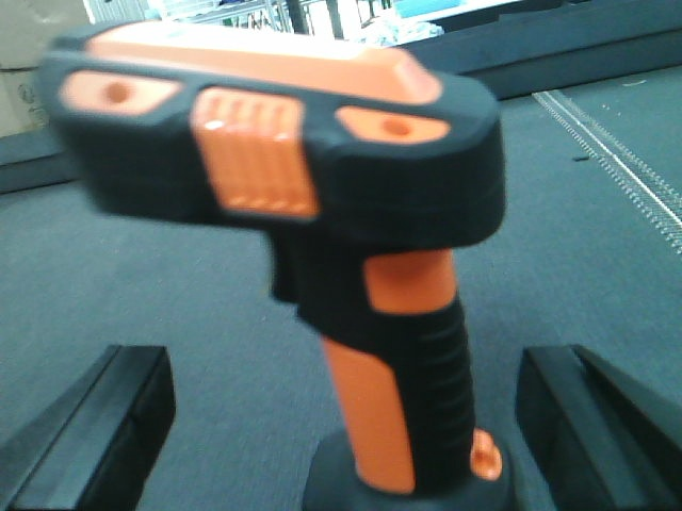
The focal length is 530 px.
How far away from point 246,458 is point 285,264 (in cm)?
13.1

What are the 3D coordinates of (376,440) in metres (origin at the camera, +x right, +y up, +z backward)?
(0.011, -0.061, -0.165)

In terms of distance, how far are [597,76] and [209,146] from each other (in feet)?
2.06

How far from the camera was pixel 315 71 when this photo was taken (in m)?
0.12

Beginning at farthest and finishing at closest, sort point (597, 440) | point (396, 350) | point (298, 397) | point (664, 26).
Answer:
1. point (664, 26)
2. point (298, 397)
3. point (396, 350)
4. point (597, 440)

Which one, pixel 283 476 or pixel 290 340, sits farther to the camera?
pixel 290 340

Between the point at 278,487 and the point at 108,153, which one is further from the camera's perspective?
the point at 278,487

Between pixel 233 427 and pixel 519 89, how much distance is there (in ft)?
1.74

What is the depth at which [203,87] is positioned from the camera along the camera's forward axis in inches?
4.28

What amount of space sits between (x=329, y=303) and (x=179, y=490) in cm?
13.9

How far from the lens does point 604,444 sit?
84 mm

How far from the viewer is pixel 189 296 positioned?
36.7 cm

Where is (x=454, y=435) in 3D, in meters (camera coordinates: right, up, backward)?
(0.036, -0.061, -0.167)

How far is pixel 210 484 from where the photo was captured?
22.5cm

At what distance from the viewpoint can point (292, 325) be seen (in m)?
0.31

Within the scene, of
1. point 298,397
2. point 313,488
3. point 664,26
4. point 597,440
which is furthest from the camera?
point 664,26

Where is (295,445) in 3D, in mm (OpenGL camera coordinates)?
(-20, -89, -234)

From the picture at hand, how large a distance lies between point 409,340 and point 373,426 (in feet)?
0.12

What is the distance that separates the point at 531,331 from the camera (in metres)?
0.28

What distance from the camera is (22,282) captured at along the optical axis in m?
0.44

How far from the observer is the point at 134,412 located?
3.71 inches

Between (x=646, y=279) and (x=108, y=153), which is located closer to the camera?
(x=108, y=153)
